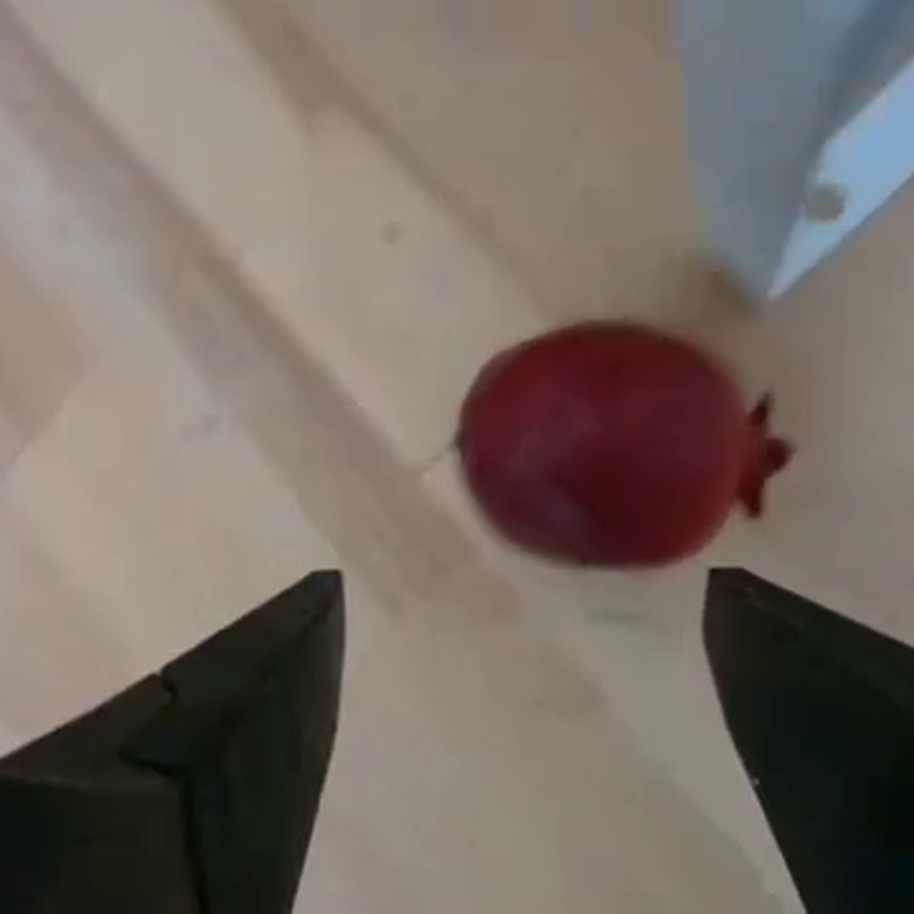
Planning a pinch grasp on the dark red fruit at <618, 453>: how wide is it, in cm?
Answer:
3.8 cm
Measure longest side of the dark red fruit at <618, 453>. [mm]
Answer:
I make the dark red fruit at <618, 453> about 58 mm.
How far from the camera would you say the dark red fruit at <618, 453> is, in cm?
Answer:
It's roughly 12.3 cm from the lens.
